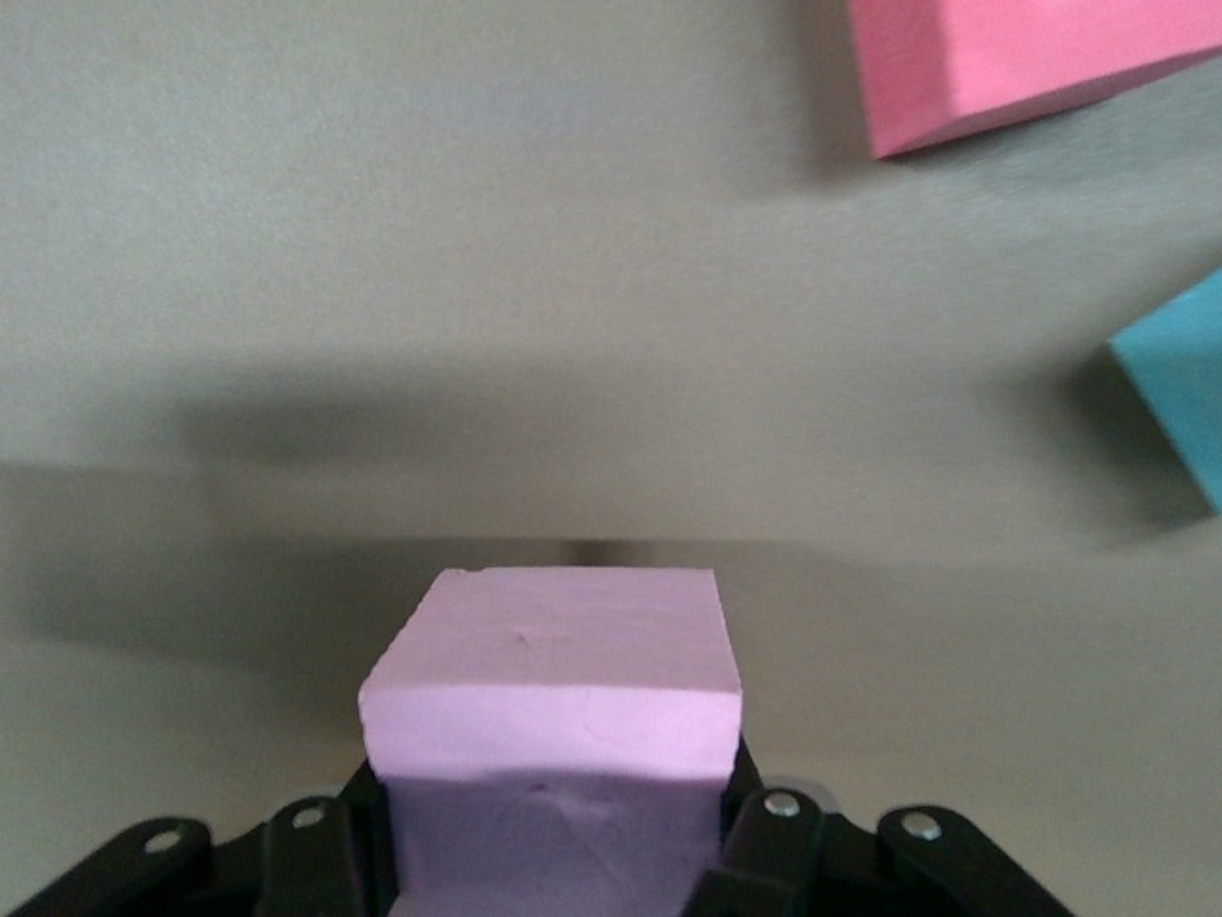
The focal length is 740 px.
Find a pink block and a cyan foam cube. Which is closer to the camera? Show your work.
Pink block: at (554, 707), depth ≈ 11.2 cm
Cyan foam cube: at (1169, 352), depth ≈ 18.3 cm
Depths: 11.2 < 18.3
Answer: pink block
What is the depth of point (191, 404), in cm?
22.1
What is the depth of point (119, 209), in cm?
20.8
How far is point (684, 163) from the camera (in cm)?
19.1
